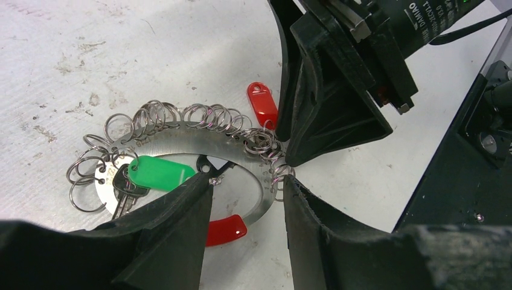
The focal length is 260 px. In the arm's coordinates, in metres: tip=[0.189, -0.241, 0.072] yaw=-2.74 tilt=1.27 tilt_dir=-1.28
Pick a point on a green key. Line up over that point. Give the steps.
Green key: at (157, 173)
Where the gripper would land: (220, 196)
Gap right in the image ≈ -0.049 m
Gap up in the image ≈ 0.011 m
Image right, in the arm's axes = (cos(yaw), sin(yaw)) = (cos(-2.74), sin(-2.74)) = (-0.920, -0.391)
Image up, in the arm's axes = (-sin(yaw), cos(yaw)) = (0.391, -0.920)
Move = gap right × image right + gap up × image up = -0.049 × (-0.920, -0.391) + 0.011 × (0.391, -0.920) = (0.049, 0.009) m
Target = tip + move = (0.189, -0.241) + (0.049, 0.009) = (0.238, -0.232) m
Distance to move = √(0.049² + 0.009²) = 0.050 m
Lined up already (within 0.02 m)? 0.050 ≥ 0.02, so no
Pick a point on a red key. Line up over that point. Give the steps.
Red key: at (258, 92)
Where the gripper would land: (220, 196)
Gap right in the image ≈ 0.029 m
Gap up in the image ≈ 0.097 m
Image right, in the arm's axes = (cos(yaw), sin(yaw)) = (cos(-2.74), sin(-2.74)) = (-0.920, -0.391)
Image up, in the arm's axes = (-sin(yaw), cos(yaw)) = (0.391, -0.920)
Move = gap right × image right + gap up × image up = 0.029 × (-0.920, -0.391) + 0.097 × (0.391, -0.920) = (0.011, -0.101) m
Target = tip + move = (0.189, -0.241) + (0.011, -0.101) = (0.200, -0.342) m
Distance to move = √(0.011² + (-0.101)²) = 0.102 m
Lined up already (within 0.02 m)? 0.102 ≥ 0.02, so no
